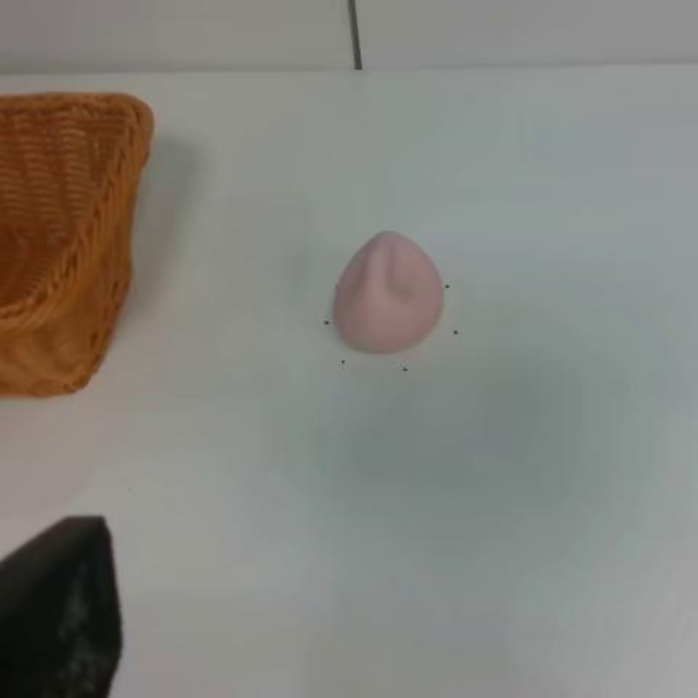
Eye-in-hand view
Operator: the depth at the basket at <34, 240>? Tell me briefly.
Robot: Its depth is about 564 millimetres.
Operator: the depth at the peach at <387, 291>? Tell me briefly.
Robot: Its depth is about 476 millimetres.
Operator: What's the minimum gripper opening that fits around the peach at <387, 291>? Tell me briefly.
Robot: Looks like 67 millimetres.
